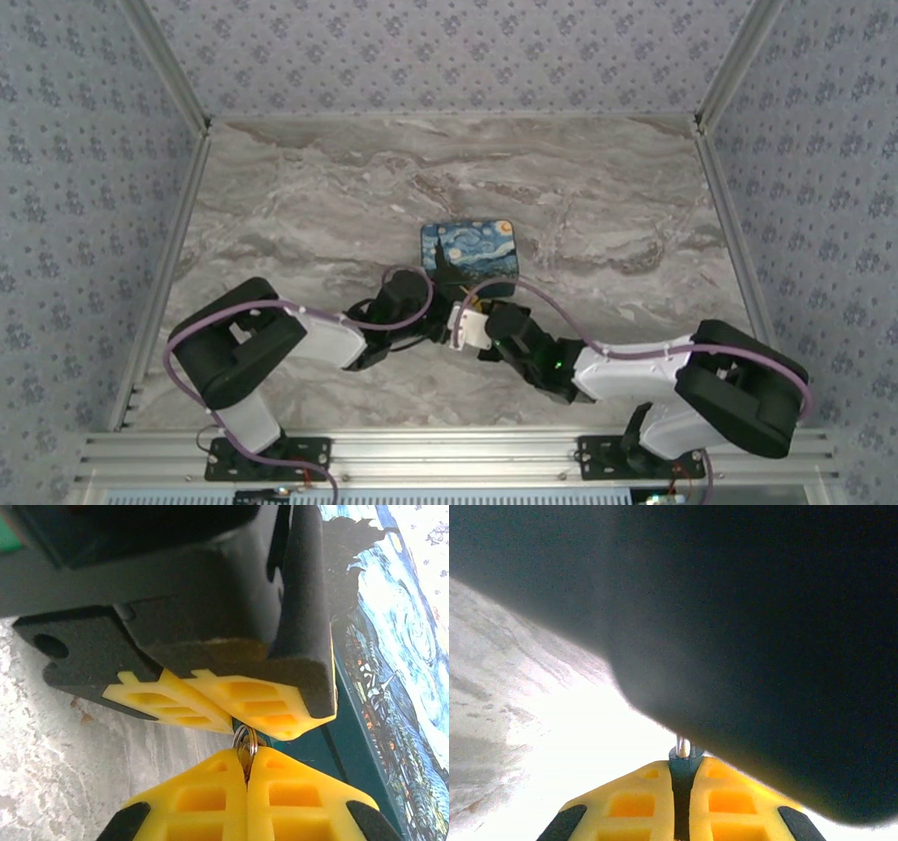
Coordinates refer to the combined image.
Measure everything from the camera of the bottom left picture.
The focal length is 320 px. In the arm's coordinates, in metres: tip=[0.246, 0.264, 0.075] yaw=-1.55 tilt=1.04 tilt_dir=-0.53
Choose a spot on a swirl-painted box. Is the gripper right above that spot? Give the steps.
Swirl-painted box: pixel (404, 663)
Spot straight below the gripper: (153, 769)
Gap right in the image: about 0.087 m
Gap up in the image: about 0.046 m
Image right, in the arm's axes = (cos(yaw), sin(yaw)) = (cos(-1.55), sin(-1.55)) = (0.021, -1.000)
Image up, in the arm's axes = (-sin(yaw), cos(yaw)) = (1.000, 0.021)
Move = gap right * image right + gap up * image up = 0.087 * (0.021, -1.000) + 0.046 * (1.000, 0.021) = (0.048, -0.086) m
Goal = tip + move = (0.246, 0.264) + (0.048, -0.086) = (0.294, 0.178) m
Length of the move = sqrt(0.048^2 + (-0.086)^2) = 0.098 m
Lined up (within 0.02 m)? 0.098 >= 0.02, so no
